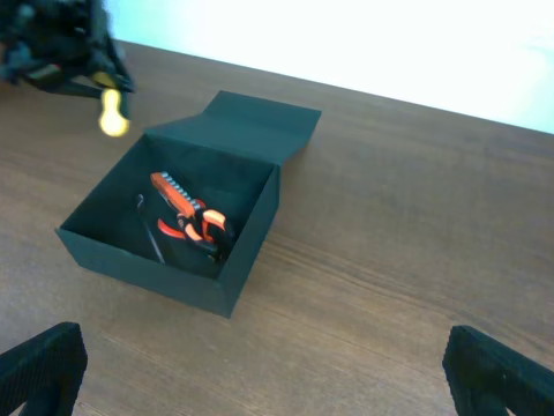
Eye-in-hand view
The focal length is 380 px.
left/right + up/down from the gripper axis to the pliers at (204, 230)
The alignment correction needed for the pliers at (204, 230) in the end effector's frame is 7.8 centimeters left and 15.5 centimeters down.
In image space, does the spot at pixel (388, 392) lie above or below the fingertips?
The spot at pixel (388, 392) appears below the fingertips in the image.
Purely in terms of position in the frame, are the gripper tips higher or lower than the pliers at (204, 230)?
The gripper tips are lower in the frame.
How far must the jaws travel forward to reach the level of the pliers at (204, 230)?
Counting only the direction the gripper points, the pliers at (204, 230) is ahead of the jaw tips by 35.0 centimeters.
